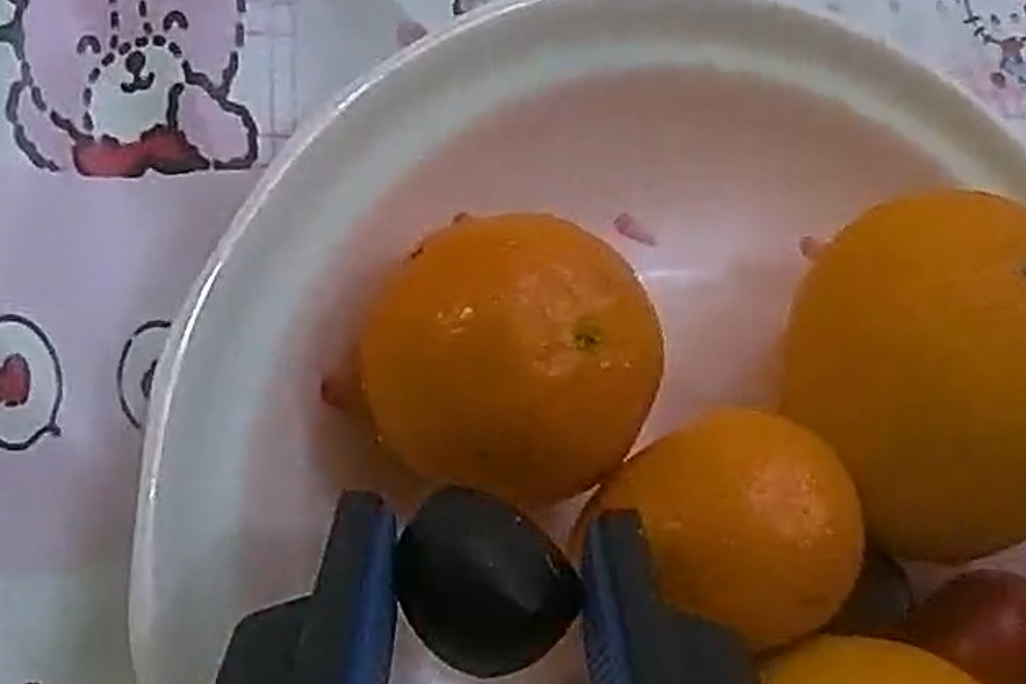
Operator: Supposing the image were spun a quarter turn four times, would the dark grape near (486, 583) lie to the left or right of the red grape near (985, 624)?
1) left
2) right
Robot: 1
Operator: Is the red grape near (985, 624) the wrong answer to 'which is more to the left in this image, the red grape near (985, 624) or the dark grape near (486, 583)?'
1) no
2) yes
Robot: 2
